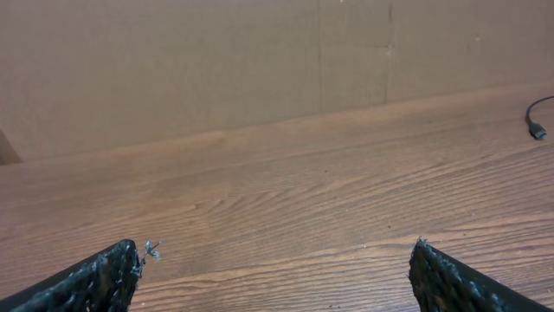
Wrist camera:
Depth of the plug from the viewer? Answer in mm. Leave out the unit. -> 447
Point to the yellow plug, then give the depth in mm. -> not in this picture
